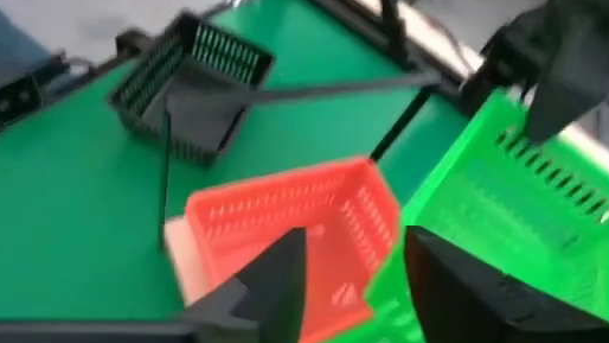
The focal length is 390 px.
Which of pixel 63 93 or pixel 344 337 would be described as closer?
pixel 344 337

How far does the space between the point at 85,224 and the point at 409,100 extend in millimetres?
416

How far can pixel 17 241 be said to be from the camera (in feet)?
0.975

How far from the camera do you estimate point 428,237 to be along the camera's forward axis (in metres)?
0.094

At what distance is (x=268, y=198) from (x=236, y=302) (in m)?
0.210

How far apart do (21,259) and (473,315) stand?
331mm

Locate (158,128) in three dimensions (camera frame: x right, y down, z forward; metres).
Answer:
(-0.126, -0.037, 0.337)

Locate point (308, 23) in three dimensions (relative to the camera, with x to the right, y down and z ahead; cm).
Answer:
(0.7, -21.6, 56.7)

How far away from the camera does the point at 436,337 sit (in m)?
0.083

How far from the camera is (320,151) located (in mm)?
434

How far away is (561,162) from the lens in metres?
0.206

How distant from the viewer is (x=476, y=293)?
0.218 ft

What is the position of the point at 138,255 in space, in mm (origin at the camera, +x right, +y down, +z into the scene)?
(-135, 69, 317)

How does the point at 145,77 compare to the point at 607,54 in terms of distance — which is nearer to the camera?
the point at 607,54

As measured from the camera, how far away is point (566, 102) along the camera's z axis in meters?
0.183

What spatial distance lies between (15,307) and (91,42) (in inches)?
58.22

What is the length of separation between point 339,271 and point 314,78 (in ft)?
0.929

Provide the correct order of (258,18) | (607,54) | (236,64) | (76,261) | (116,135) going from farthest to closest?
(258,18) > (236,64) > (116,135) > (76,261) > (607,54)

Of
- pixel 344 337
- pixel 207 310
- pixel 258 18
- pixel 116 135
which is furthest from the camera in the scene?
pixel 258 18

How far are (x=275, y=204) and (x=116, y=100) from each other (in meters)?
0.174

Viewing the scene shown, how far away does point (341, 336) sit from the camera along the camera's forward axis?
0.717 ft

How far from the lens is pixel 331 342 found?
217 millimetres

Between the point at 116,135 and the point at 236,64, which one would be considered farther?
the point at 236,64
